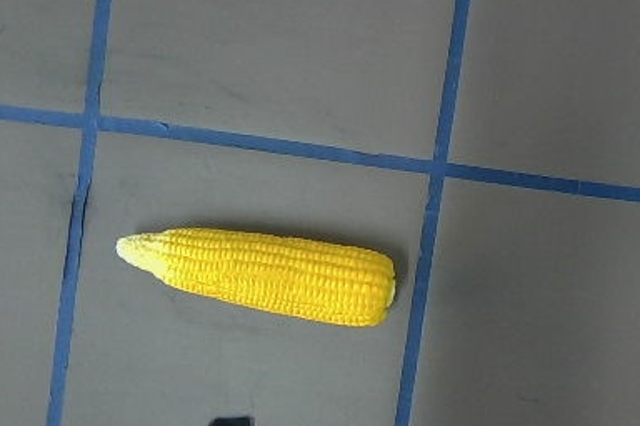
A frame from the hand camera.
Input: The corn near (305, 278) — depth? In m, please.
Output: 0.489 m
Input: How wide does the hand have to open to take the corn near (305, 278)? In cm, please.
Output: 4.8 cm
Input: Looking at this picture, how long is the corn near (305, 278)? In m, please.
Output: 0.187 m
